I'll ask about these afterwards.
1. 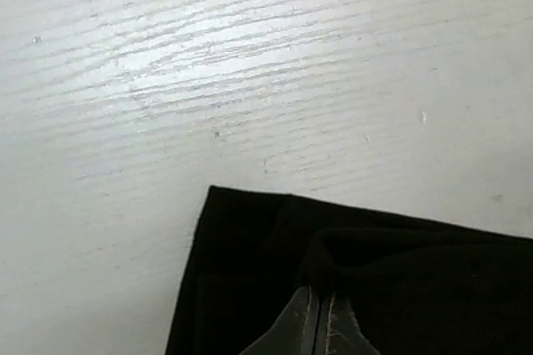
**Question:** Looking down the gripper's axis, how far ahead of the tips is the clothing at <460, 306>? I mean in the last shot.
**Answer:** About 5.1cm.

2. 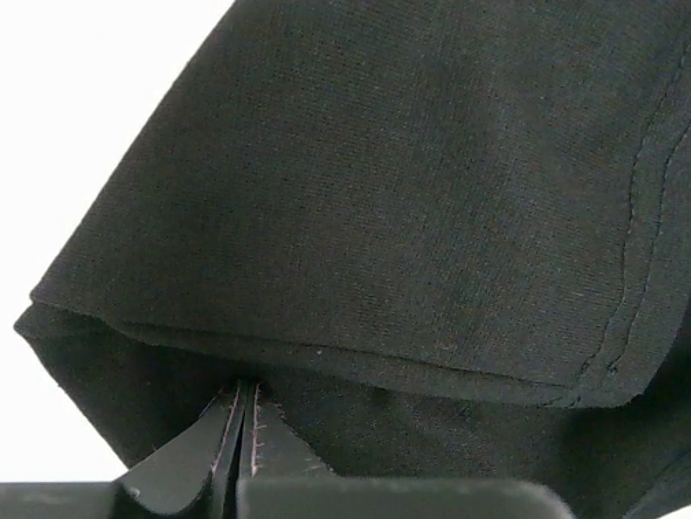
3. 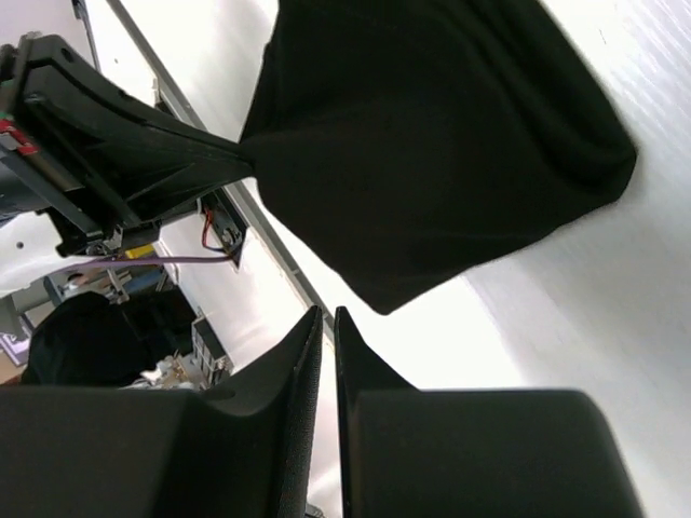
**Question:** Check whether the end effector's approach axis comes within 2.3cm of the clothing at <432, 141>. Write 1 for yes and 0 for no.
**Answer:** 0

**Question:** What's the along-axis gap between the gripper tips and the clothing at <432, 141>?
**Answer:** About 8.5cm.

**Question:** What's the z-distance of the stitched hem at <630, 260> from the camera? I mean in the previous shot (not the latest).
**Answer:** About 14.5cm.

